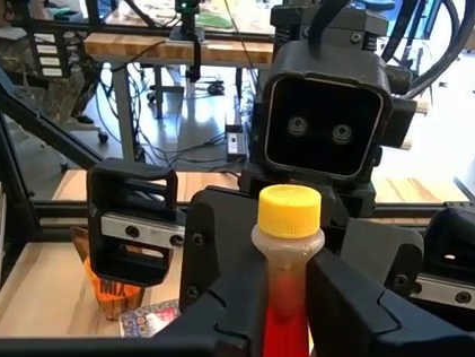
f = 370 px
Tell me how to nudge the arm so it's aiming right at the yellow cap. -> Left 3 mm / up 21 mm.
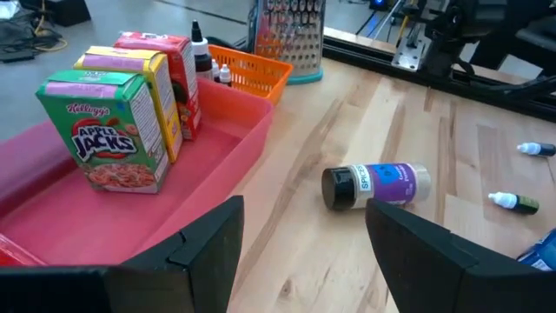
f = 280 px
Tell me how to nudge the arm so it's aiming right at the green box at pixel (x=97, y=103). -> Left 159 mm / up 21 mm.
